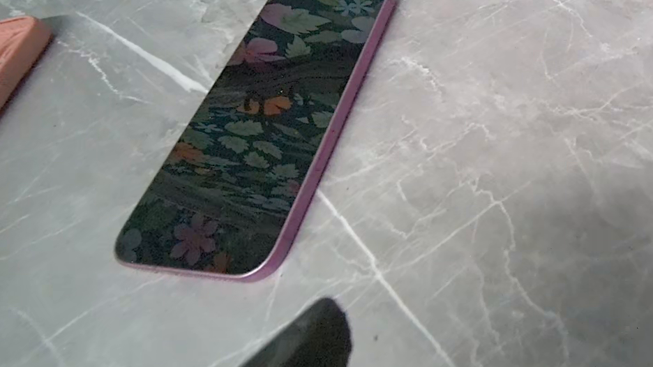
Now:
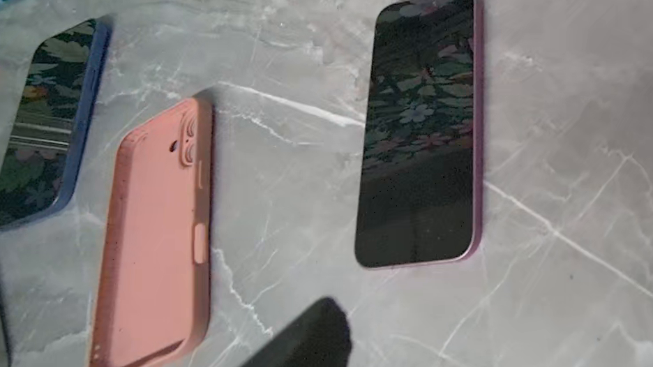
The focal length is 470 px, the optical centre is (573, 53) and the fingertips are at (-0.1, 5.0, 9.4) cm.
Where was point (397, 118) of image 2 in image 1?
[250, 95]
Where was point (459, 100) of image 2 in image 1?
[329, 98]
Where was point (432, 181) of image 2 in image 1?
[254, 179]
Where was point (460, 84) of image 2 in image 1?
[338, 81]
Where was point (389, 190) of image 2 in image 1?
[200, 177]
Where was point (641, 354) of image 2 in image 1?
out of view
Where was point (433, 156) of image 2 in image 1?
[271, 151]
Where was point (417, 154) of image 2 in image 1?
[253, 145]
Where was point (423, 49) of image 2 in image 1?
[315, 35]
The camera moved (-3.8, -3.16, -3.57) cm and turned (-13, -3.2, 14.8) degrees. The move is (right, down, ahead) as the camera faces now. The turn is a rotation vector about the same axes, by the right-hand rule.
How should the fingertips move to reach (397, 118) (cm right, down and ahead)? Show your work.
Match in image 1: (250, 95)
Lens distortion: small
Corrected for the turn = (250, 95) rotated by (13, 3.2, -14.8) degrees = (298, 64)
Shift in x = 298 − 397 = -99 px
Pixels from centre = 298 − 573 = -275 px
Depth = (focal length × move right − pixels from centre × move ahead) / shift = (470 × (-3.8) − (-275) × (-3.57)) / (-99) = (-1786 − 981.75) / (-99) = -2767.75 / (-99) = 28.0 cm
Right of the camera ≈ -10.6 cm
Down from the camera ≈ 3.7 cm
Offset = (right, down, depth) − fingertips = (-10.6, 3.7, 28.0) − (-0.1, 5.0, 9.4) = (-10.5, -1.3, 18.6) cm
Between the fingers? no
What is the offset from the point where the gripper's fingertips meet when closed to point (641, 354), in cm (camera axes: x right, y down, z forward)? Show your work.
Match in image 1: out of view, so can't triangulate
Depth ≈ 20.3 cm
Right of the camera ≈ 2.9 cm
Down from the camera ≈ 12.3 cm
Offset = (right, down, depth) − fingertips = (2.9, 12.3, 20.3) − (-0.1, 5.0, 9.4) = (3.0, 7.3, 10.9) cm
Between the fingers? no
